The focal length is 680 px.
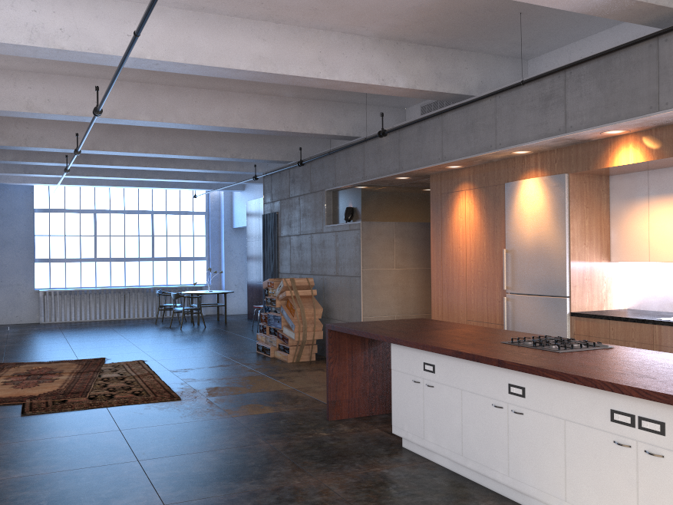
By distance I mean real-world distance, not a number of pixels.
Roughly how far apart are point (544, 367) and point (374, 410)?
10.6 ft

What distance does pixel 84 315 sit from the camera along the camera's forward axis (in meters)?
18.2

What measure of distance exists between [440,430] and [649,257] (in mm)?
2972

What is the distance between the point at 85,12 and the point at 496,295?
517 cm

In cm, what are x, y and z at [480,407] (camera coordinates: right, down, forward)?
(100, 107, 469)

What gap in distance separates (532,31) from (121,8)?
409cm

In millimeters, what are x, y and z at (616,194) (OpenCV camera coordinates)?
(2875, -595, 6935)

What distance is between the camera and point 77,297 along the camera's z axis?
18067 mm

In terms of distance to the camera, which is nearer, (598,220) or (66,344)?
(598,220)

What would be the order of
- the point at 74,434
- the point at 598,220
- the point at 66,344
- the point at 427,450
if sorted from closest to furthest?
the point at 427,450 < the point at 74,434 < the point at 598,220 < the point at 66,344

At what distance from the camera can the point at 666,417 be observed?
10.9ft

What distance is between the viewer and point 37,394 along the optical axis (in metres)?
8.14

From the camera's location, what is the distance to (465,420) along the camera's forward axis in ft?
15.9

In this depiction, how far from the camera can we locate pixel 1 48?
5.95m

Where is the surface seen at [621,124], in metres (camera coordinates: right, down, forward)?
(2.41, -1.08, 5.70)

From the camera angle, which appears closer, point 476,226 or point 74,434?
point 74,434

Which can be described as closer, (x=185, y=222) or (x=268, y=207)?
(x=268, y=207)

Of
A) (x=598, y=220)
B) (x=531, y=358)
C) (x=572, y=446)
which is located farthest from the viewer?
(x=598, y=220)

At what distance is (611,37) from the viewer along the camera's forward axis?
7.00 m

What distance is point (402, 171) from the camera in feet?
29.0

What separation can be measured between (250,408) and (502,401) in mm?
3577

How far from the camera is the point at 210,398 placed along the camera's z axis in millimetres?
7900

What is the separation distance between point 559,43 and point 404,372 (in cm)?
426
